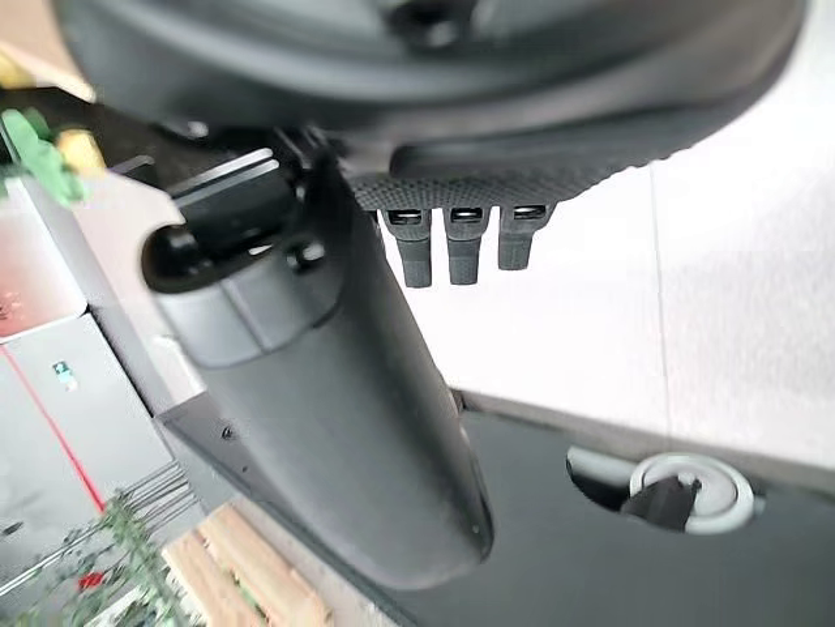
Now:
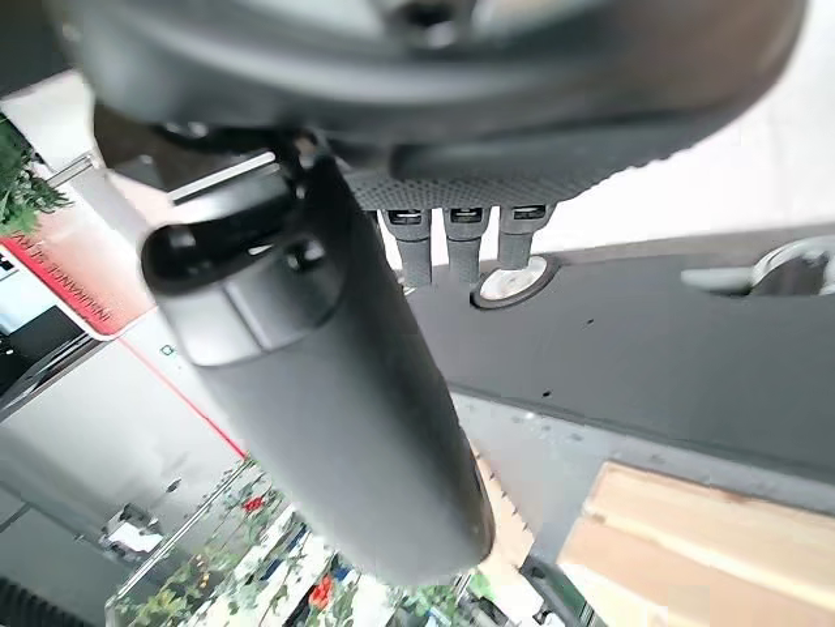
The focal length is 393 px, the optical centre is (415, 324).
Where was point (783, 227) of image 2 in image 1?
[666, 435]
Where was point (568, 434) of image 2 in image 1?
out of view
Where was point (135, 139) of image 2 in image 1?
on the gripper
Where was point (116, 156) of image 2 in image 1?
on the gripper
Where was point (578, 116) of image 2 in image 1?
on the gripper
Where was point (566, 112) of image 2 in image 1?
on the gripper
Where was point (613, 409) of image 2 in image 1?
out of view
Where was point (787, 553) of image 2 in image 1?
out of view
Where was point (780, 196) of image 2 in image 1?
[664, 405]
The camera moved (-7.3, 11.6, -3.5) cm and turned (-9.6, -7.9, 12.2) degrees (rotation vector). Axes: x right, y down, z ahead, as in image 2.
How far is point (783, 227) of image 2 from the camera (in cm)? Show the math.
In image 1: (666, 435)
Lens distortion: small
With the camera's turn undone = (666, 435) rotated by (9.6, 7.9, -12.2) degrees = (756, 310)
Shift in y = 310 − 227 = 83 px
Pixels from centre = 310 − 324 = -14 px
Depth = (focal length × move down − pixels from centre × move ahead) / shift = (393 × 11.6 − (-14) × (-3.5)) / 83 = (4558.8 − 49) / 83 = 4509.8 / 83 = 54.3 cm
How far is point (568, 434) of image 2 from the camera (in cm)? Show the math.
In image 1: out of view, so can't triangulate
Depth ≈ 50.6 cm
